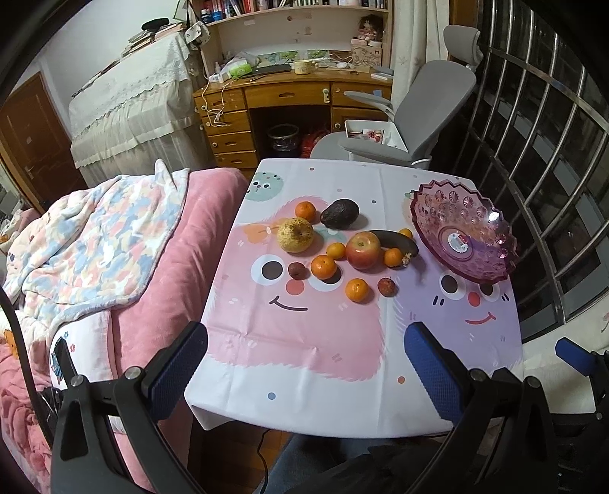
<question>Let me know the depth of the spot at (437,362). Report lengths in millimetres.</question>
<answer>77 millimetres.</answer>
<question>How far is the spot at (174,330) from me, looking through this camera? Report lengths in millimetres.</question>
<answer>553 millimetres.</answer>
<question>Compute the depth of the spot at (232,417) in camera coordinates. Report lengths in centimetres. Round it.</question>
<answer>31 centimetres.</answer>
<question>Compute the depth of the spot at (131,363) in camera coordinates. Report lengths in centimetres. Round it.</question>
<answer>47 centimetres.</answer>
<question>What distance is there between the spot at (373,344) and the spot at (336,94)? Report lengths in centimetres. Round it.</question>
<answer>122 centimetres.</answer>
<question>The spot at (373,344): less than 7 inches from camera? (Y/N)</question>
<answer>N.</answer>
